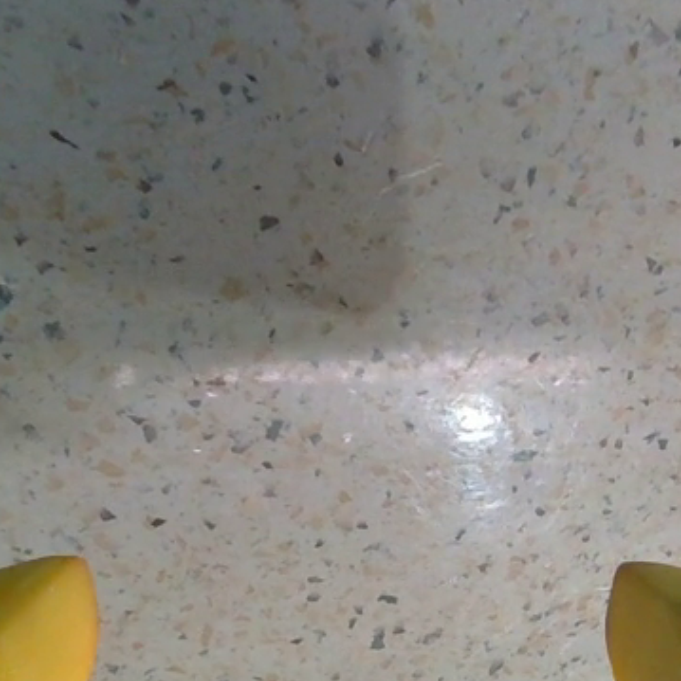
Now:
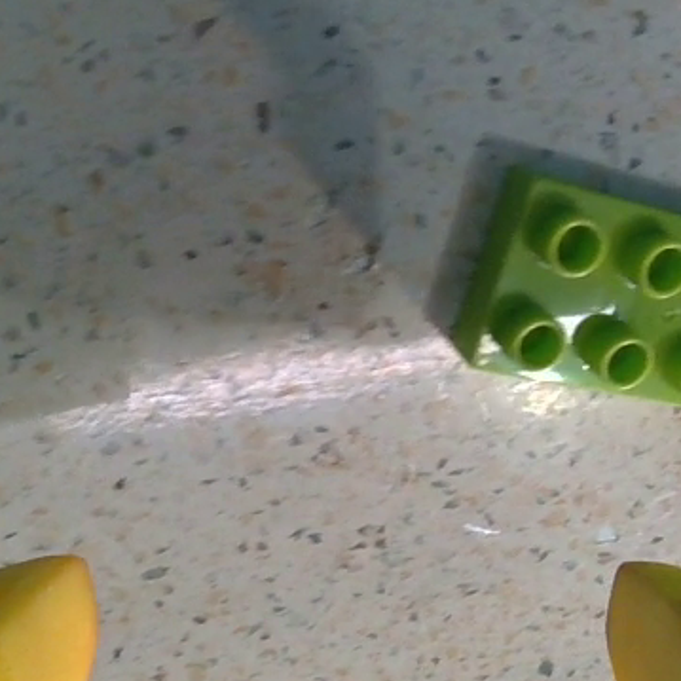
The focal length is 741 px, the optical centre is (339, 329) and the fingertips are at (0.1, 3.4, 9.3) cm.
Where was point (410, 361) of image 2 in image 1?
out of view
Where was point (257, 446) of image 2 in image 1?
[655, 342]
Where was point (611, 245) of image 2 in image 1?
out of view
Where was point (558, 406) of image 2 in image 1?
out of view
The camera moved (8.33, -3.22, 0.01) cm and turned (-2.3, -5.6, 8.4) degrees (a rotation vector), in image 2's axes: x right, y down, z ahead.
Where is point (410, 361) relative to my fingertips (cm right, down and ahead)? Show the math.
In image 1: out of view, so can't triangulate
Depth ≈ 12.6 cm
Right of the camera = (x − centre x) × depth ÷ focal length = (410 − 339) × 12.6 ÷ 741 = 1.2 cm
Down from the camera = (y − centre y) × depth ÷ focal length = (361 − 329) × 12.6 ÷ 741 = 0.5 cm
Offset = (right, down, depth) − fingertips = (1.2, 0.5, 12.6) − (0.1, 3.4, 9.3) = (1.1, -2.9, 3.3) cm
Between the fingers? no
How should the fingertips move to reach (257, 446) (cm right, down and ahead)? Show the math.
In image 1: (655, 342)
Lens distortion: small
Without the rotation = (655, 342) rotated by (2.3, 5.6, -8.4) degrees = (741, 258)
Shift in x = 741 − 257 = 484 px
Pixels from centre = 741 − 339 = 402 px
Depth = (focal length × move right − pixels from centre × move ahead) ÷ shift = (741 × 8.33 − 402 × 0.01) ÷ 484 = (6172.53 − 4.02) ÷ 484 = 6168.51 ÷ 484 = 12.7 cm
Right of the camera = (x − centre x) × depth ÷ focal length = (257 − 339) × 12.7 ÷ 741 = -1.4 cm
Down from the camera = (y − centre y) × depth ÷ focal length = (446 − 329) × 12.7 ÷ 741 = 2.0 cm
Offset = (right, down, depth) − fingertips = (-1.4, 2.0, 12.7) − (0.1, 3.4, 9.3) = (-1.5, -1.4, 3.4) cm
Between the fingers? no
